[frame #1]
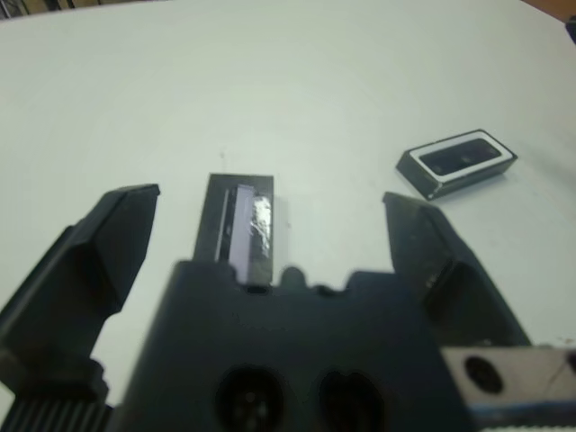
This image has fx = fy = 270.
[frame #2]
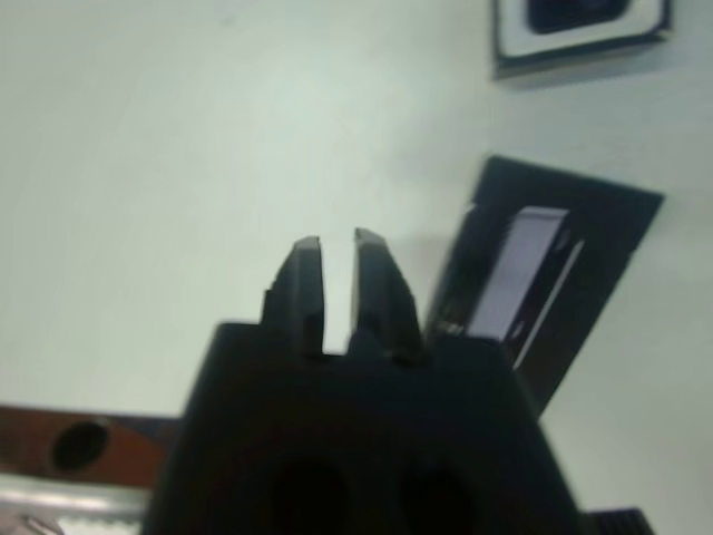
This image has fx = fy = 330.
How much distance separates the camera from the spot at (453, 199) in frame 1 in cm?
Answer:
about 24.4 centimetres
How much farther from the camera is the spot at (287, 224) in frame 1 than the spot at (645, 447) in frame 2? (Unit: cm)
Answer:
7.8 centimetres
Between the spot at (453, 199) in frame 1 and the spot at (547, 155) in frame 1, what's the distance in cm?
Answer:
about 16.1 centimetres
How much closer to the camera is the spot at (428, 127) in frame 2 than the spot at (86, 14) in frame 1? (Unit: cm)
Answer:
32.9 centimetres
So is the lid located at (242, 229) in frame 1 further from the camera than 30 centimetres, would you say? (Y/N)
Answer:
N
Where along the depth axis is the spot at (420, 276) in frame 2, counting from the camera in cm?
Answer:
about 15.9 centimetres
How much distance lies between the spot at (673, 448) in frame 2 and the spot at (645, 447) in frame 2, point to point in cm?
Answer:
about 1.1 centimetres
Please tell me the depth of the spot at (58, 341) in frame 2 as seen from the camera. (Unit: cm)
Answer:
about 30.3 centimetres
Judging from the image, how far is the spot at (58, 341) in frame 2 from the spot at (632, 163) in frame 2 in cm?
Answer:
about 42.4 centimetres
